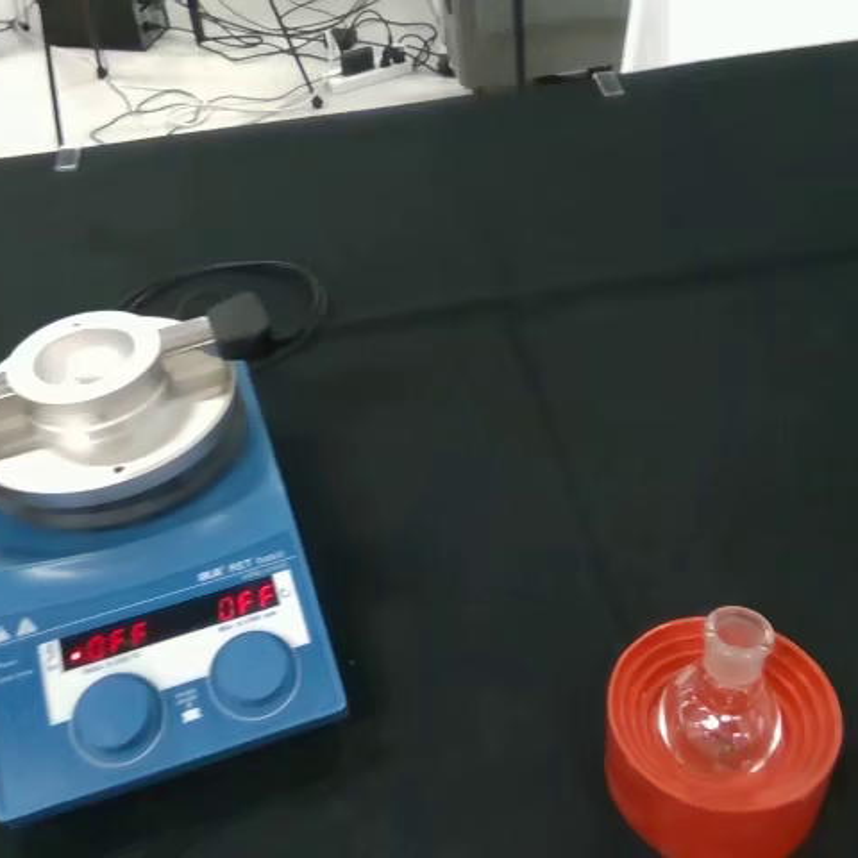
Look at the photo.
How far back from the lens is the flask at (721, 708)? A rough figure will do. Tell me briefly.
From where the picture was taken, the flask at (721, 708) is about 45 centimetres away.

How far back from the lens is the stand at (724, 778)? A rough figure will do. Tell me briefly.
From where the picture was taken, the stand at (724, 778) is about 45 centimetres away.

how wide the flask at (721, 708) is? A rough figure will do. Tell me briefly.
To grasp the flask at (721, 708), the gripper must open about 4 centimetres.

